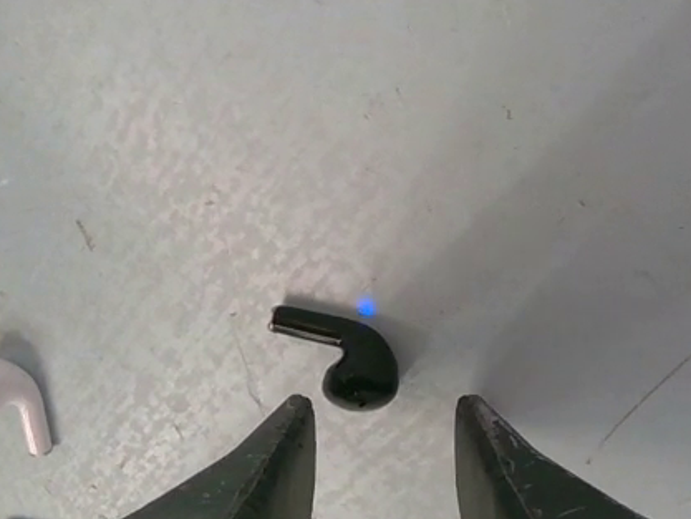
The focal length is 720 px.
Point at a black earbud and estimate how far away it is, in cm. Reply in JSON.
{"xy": [350, 362], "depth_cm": 15.1}
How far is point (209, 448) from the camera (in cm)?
18.3
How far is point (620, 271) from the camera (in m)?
0.130
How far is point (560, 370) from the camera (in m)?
0.142
